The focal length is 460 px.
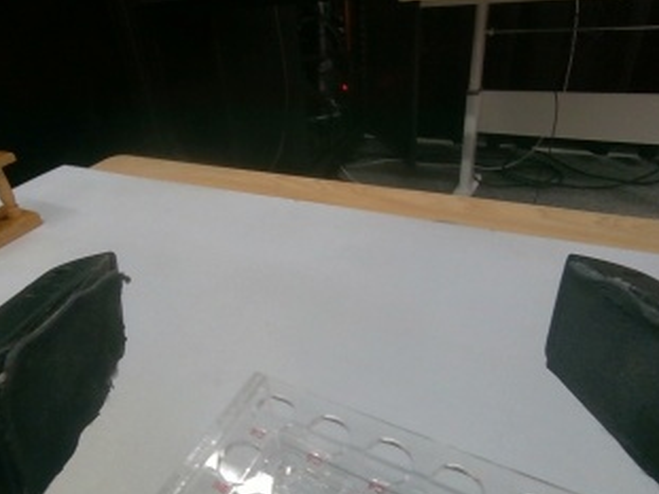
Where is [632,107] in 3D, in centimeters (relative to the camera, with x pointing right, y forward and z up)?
(90.1, 145.9, 41.9)

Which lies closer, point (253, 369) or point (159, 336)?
point (253, 369)

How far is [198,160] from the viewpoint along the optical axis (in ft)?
5.61

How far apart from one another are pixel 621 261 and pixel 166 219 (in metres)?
0.42

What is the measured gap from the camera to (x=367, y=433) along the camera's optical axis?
0.18 metres

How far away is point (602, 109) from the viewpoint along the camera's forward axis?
4.899ft

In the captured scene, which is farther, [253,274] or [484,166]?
[484,166]

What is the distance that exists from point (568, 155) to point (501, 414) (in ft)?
6.67

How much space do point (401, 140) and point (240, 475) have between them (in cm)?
176.0

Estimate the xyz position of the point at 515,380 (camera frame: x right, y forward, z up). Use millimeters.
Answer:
(109, 281, -79)

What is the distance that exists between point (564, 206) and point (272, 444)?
1.73 m

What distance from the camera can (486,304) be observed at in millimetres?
340

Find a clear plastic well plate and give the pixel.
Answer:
(337,461)

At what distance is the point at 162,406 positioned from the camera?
276mm

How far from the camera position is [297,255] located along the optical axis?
0.41 metres

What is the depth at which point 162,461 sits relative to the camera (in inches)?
9.60

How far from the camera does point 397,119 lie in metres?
1.81

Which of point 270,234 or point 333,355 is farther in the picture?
point 270,234
